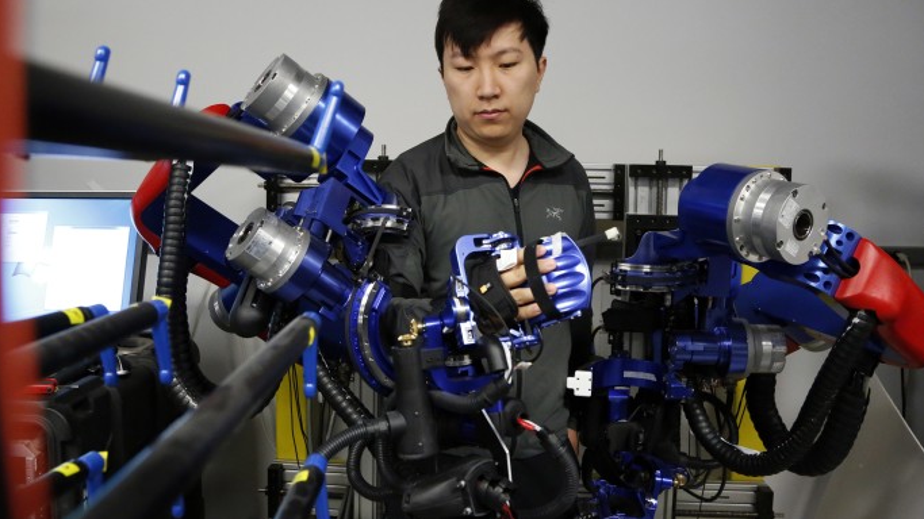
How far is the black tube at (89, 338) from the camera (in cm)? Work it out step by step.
Edges: (31, 362), (167, 303)
Real size ≈ 11.2 cm
Size in pixels = √((167 − 31)² + (362 − 303)²) = 148 px
Focal length ≈ 670 px
Depth = focal length × real size / size in pixels = 670 × 11.2 / 148 = 50.7 cm
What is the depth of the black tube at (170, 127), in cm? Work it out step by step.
Edges: (24, 85), (315, 173)
Real size ≈ 11.2 cm
Size in pixels = √((315 − 24)² + (173 − 85)²) = 304 px
Depth = focal length × real size / size in pixels = 670 × 11.2 / 304 = 24.7 cm
